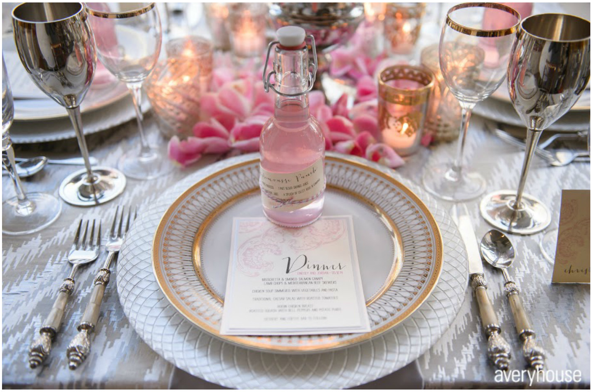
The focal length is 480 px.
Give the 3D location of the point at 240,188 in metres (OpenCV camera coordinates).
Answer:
(-0.09, -0.01, 0.76)

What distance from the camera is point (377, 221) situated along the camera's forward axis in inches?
27.6

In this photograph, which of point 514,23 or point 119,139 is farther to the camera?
point 119,139

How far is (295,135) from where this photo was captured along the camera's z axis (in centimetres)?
63

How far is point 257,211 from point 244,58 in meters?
0.58

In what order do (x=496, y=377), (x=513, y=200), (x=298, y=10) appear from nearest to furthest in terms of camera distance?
1. (x=496, y=377)
2. (x=513, y=200)
3. (x=298, y=10)

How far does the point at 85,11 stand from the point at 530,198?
28.5 inches

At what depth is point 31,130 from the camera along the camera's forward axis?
90 centimetres

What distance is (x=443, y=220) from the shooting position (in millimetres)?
681

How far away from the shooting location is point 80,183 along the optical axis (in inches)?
33.0

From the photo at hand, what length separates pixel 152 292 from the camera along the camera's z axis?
23.1 inches

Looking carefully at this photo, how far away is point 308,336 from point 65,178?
0.56 meters

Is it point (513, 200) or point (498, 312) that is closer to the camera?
point (498, 312)

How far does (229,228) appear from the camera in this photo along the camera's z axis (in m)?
0.70

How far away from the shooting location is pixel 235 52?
3.88 feet

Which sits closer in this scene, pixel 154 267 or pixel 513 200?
pixel 154 267

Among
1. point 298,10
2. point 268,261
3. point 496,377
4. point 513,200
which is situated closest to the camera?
point 496,377

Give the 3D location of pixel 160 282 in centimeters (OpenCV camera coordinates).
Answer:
(-16, 10, 58)

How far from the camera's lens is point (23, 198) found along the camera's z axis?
79cm

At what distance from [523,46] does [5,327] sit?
2.34ft

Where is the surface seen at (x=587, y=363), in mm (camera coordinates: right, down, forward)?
(328, 189, 546)

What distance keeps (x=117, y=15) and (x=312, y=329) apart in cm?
52

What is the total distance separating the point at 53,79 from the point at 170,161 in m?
0.27
